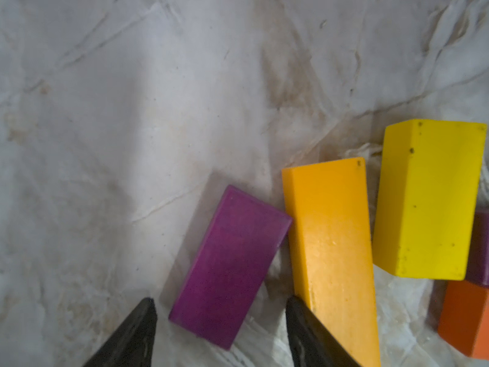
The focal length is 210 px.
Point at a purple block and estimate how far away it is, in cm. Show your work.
Location: (248, 228)
Edges: (198, 252), (260, 283)
Size in the image = √((260 − 198)² + (283 − 252)²) = 69 px
Physical size ≈ 2.9 cm
Distance = focal length × physical size ÷ size in the image = 210 × 2.9 ÷ 69 = 8.8 cm
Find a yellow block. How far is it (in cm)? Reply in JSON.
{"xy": [432, 151], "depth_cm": 8.3}
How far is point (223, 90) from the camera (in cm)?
9.4
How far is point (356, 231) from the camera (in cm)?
8.3
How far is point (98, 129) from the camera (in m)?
0.093
